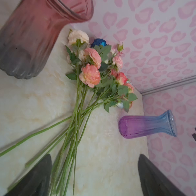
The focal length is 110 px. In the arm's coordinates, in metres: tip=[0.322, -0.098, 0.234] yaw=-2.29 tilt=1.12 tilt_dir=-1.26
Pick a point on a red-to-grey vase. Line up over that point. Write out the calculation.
Red-to-grey vase: at (29, 42)
Where the gripper would land: (16, 154)
Gap right in the image: about -0.052 m (measured parallel to the ground, though from here the point appears right of the landing spot)
Gap up in the image: about 0.158 m
Image right, in the arm's axes = (cos(yaw), sin(yaw)) = (cos(-2.29), sin(-2.29)) = (-0.659, -0.752)
Image up, in the arm's axes = (-sin(yaw), cos(yaw)) = (0.752, -0.659)
Move = gap right * image right + gap up * image up = -0.052 * (-0.659, -0.752) + 0.158 * (0.752, -0.659) = (0.153, -0.065) m
Target = tip + move = (0.322, -0.098) + (0.153, -0.065) = (0.475, -0.163) m
Length of the move = sqrt(0.153^2 + (-0.065)^2) = 0.166 m
Lined up already (within 0.02 m)? 0.166 >= 0.02, so no
